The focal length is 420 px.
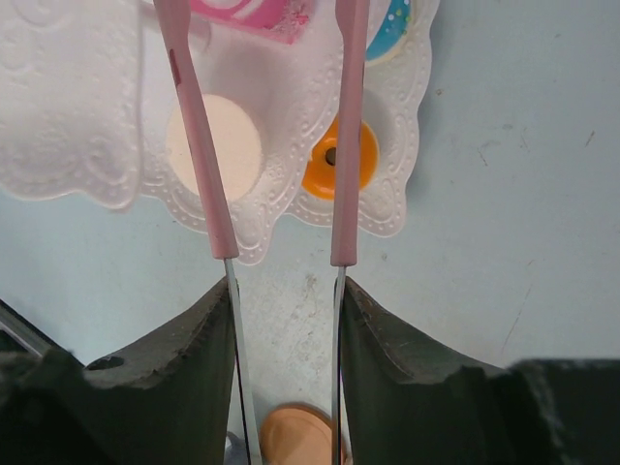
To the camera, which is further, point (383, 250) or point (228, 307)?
point (383, 250)

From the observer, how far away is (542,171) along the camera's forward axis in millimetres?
302

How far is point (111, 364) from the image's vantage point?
73 mm

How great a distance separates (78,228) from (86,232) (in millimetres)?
13

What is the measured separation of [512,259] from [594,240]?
53 mm

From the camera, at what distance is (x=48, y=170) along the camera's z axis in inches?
4.24

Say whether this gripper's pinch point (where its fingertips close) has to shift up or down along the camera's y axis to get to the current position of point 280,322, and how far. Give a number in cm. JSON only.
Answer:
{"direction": "down", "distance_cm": 6.8}

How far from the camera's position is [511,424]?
3.9 centimetres

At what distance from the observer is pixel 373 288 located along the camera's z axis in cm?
36.1

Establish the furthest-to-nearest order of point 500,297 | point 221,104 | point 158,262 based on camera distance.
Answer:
point 158,262
point 500,297
point 221,104

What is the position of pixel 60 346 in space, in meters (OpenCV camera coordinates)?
(-0.323, 0.147, 0.519)

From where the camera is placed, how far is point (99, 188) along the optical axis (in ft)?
0.34

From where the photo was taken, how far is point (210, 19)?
0.21m

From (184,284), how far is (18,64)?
0.34 metres

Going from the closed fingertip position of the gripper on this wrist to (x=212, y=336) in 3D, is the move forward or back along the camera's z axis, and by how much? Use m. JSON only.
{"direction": "back", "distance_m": 0.050}

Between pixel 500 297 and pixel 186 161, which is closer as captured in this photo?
pixel 186 161

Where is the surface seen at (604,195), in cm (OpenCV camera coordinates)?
(20.0, -2.5, 29.2)

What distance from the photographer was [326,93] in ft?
0.66

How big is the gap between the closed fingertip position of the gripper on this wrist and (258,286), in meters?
0.26

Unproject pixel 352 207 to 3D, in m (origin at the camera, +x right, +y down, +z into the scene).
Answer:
(0.013, -0.008, 0.131)

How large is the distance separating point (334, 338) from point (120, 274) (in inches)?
9.92

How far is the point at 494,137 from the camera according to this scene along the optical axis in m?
0.31

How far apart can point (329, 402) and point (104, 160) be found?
1.162 ft

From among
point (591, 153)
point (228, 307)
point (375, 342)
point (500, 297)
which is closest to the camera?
point (375, 342)

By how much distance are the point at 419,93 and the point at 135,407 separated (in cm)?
29.2

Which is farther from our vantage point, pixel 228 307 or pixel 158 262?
pixel 158 262

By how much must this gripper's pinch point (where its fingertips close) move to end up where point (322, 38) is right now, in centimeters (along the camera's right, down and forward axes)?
(1.4, -10.9, 4.7)
